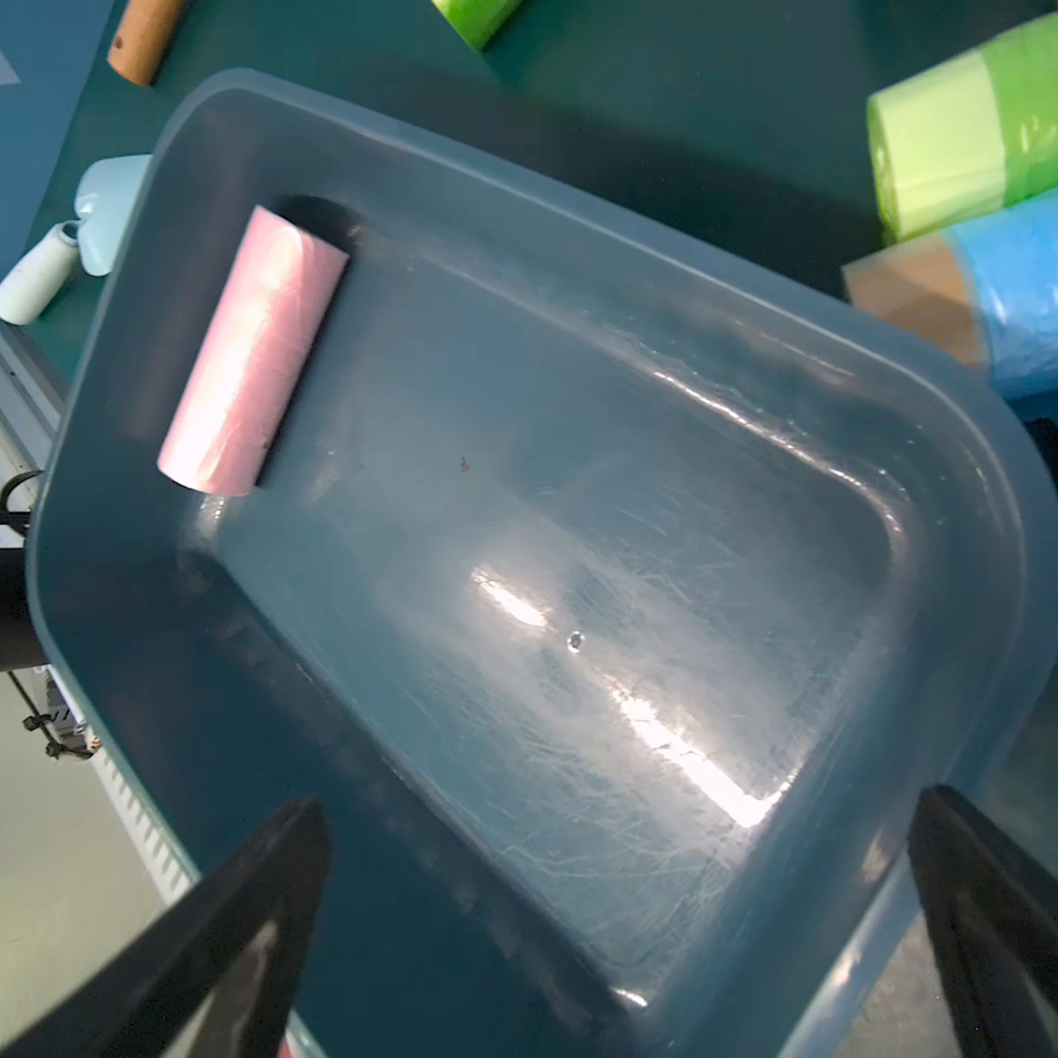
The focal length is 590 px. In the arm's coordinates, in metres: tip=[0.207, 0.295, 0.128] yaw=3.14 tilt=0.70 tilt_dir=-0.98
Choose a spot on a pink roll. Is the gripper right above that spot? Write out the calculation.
Pink roll: pixel (286, 270)
Going straight down, the gripper lands at: (756, 702)
Offset right in the picture ≈ -0.196 m
Offset up in the picture ≈ 0.165 m
Picture right, in the arm's axes = (cos(yaw), sin(yaw)) = (cos(3.14), sin(3.14)) = (-1.000, 0.002)
Picture up, in the arm's axes = (-sin(yaw), cos(yaw)) = (-0.002, -1.000)
Move = offset right × picture right + offset up × picture up = -0.196 × (-1.000, 0.002) + 0.165 × (-0.002, -1.000) = (0.196, -0.165) m
New position = tip + move = (0.207, 0.295) + (0.196, -0.165) = (0.403, 0.130) m
Length of the move = √(0.196² + (-0.165)²) = 0.256 m
Lined up (within 0.02 m)? 0.256 ≥ 0.02, so no
